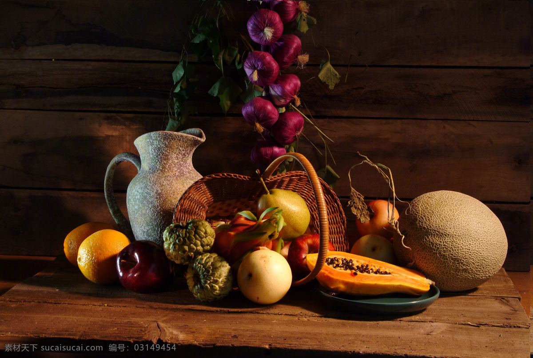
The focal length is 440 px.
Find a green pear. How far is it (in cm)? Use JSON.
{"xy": [288, 211], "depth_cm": 72.4}
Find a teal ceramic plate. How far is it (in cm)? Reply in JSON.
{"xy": [381, 302], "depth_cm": 61.1}
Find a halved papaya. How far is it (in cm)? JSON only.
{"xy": [367, 275], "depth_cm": 63.4}
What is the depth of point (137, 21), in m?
0.87
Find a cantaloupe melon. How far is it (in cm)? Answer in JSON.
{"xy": [451, 239], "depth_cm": 64.9}
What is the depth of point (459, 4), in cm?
84.0
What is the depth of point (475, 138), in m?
0.86
